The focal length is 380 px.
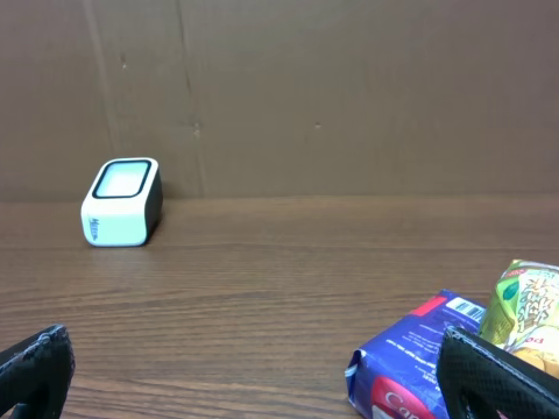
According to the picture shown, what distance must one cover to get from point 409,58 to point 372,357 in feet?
1.44

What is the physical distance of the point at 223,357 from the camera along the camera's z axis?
1.066 feet

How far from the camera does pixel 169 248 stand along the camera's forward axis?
498mm

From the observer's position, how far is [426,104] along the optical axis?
0.56 meters

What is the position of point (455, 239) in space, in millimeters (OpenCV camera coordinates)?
(221, 37, 490)

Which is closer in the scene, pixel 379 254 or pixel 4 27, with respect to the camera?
pixel 379 254

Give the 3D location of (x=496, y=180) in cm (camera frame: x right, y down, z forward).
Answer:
(33.5, -4.4, 60.6)

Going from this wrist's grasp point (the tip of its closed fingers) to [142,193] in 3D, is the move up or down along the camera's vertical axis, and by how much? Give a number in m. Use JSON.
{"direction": "up", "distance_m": 0.056}

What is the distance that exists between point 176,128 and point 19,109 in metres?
0.27

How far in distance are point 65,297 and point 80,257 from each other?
0.277 ft

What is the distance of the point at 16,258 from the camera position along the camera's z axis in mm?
483

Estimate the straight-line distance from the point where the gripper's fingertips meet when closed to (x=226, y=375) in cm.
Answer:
24.0

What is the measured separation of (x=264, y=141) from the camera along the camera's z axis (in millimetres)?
600

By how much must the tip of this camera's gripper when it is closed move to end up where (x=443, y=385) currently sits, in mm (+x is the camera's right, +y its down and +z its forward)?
(47, 9, 0)

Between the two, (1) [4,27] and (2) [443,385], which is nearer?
(2) [443,385]

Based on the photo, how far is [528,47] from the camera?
527 millimetres

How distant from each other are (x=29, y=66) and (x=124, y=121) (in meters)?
0.17

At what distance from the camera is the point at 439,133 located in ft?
1.91

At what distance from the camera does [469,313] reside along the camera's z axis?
291 millimetres

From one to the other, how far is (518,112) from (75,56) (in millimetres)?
666

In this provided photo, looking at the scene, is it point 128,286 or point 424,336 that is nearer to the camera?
point 424,336

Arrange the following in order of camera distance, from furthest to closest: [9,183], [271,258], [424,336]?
[9,183] → [271,258] → [424,336]

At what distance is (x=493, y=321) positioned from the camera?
24.0 cm

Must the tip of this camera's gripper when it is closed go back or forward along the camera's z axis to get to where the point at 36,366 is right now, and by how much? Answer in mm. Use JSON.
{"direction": "back", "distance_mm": 18}

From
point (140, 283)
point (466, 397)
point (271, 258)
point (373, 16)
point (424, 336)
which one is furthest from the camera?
point (373, 16)

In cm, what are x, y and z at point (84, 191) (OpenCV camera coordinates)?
(-35.2, -3.2, 65.6)

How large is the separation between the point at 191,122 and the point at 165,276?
0.877ft
